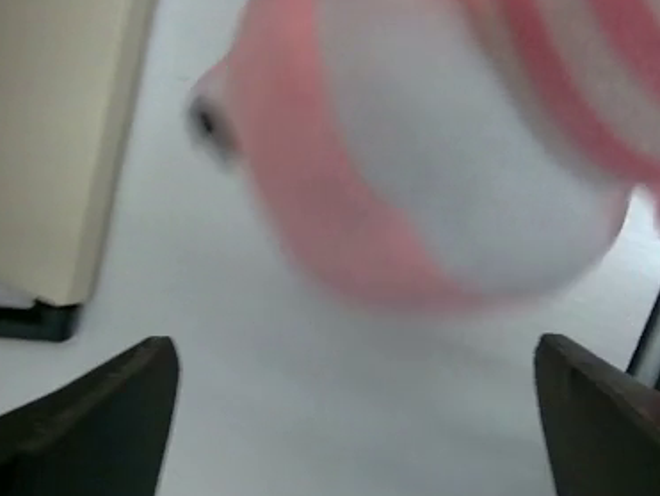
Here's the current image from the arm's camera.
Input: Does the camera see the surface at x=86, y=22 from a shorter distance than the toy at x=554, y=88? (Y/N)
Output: N
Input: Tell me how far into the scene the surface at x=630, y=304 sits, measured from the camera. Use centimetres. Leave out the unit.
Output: 33.4
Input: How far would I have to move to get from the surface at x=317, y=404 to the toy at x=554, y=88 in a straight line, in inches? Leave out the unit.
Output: 11.2
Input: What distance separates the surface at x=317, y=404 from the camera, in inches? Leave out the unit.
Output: 15.1
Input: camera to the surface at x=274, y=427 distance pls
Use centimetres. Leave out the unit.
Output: 39.3
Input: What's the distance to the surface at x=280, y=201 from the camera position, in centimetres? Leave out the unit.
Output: 16.1
